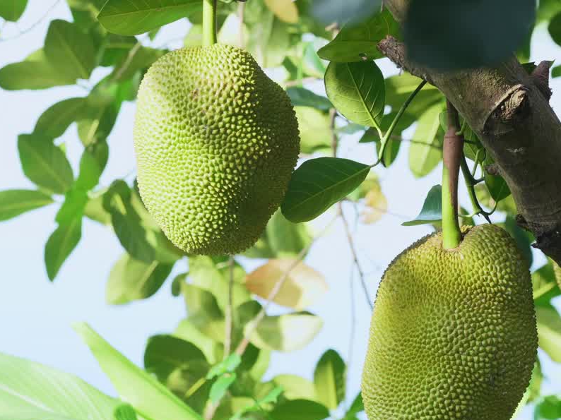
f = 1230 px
> The jackfruit stem at 451,178, the jackfruit leaf at 320,186: bigger?
The jackfruit stem.
> Could you estimate how far the jackfruit at 449,349 is from the camera? Round it.
5 feet.
